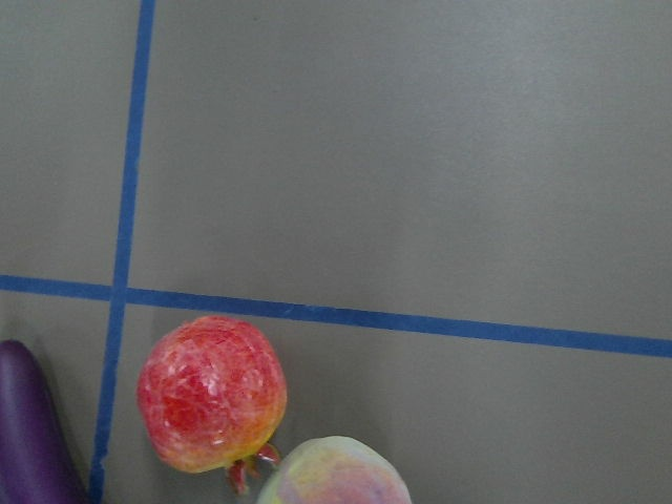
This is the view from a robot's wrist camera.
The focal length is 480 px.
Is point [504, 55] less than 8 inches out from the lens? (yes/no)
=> no
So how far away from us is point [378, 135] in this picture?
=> about 11.9 inches
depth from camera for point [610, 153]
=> about 11.4 inches
